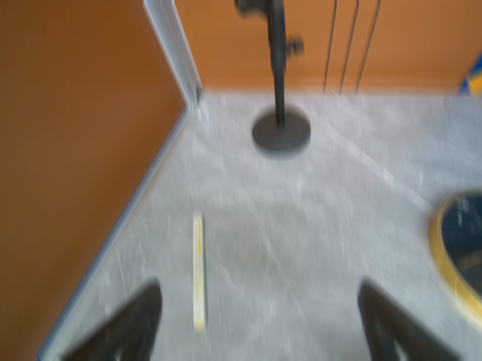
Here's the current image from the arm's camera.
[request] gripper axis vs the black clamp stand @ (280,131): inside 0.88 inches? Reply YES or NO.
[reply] NO
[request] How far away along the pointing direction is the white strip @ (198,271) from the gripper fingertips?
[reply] 4.8 inches
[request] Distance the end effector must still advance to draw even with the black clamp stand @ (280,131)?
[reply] 11.9 inches
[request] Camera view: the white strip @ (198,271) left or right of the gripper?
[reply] left
